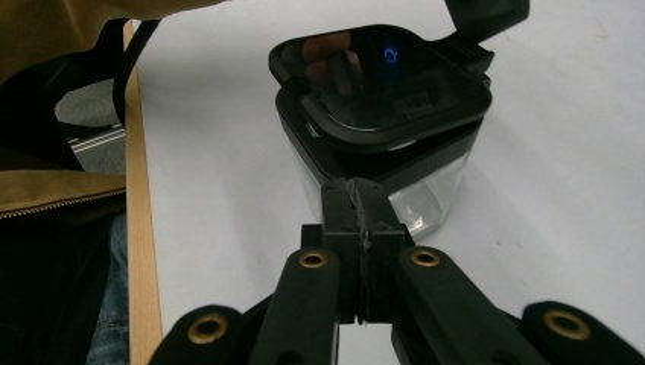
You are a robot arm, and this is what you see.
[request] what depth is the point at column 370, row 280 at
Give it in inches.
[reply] Roughly 2.9 inches.
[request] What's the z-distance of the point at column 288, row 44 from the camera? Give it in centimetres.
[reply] 14.8 centimetres or so.
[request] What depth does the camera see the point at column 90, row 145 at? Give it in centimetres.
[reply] 126.9 centimetres or so.
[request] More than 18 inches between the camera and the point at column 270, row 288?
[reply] No.
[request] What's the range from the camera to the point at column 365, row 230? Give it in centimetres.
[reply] Around 7.5 centimetres.
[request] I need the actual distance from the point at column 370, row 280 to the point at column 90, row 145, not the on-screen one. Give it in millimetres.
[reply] About 1509 millimetres apart.
